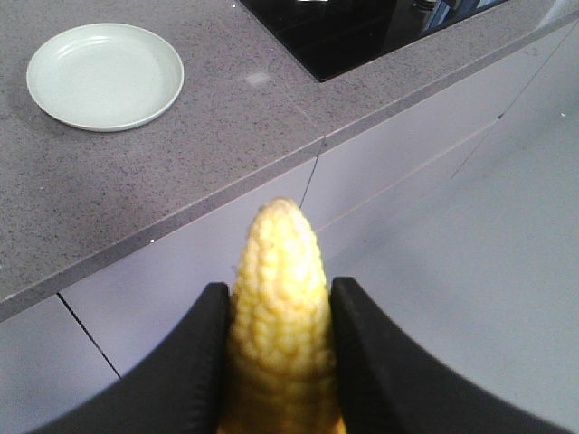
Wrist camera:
Question: closer one? point x=512, y=23 / point x=150, y=221
Answer: Point x=150, y=221, I think.

Question: Which is the more distant of point x=18, y=292 and point x=422, y=184?
Answer: That's point x=422, y=184.

Question: Range to point x=538, y=29? Measure in inches.
Answer: Around 34.7 inches.

Question: Give an estimate of the distance between point x=512, y=23 and point x=150, y=221. Measure in inches.
Answer: The distance is about 30.2 inches.

Question: Which of point x=305, y=311 and point x=354, y=273 is at the front, depth-wise?
Answer: Looks like point x=305, y=311.

